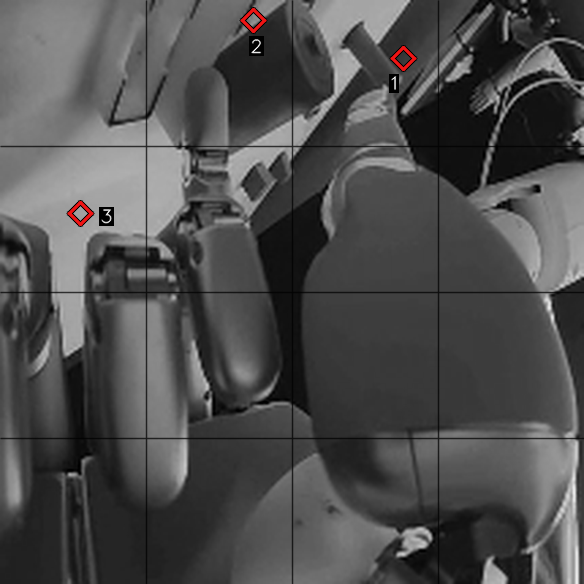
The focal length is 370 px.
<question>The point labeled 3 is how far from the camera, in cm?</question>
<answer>15.5</answer>
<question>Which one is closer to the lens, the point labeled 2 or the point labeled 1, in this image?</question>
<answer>point labeled 2</answer>
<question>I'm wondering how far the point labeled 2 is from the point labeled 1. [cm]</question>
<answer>38.8</answer>
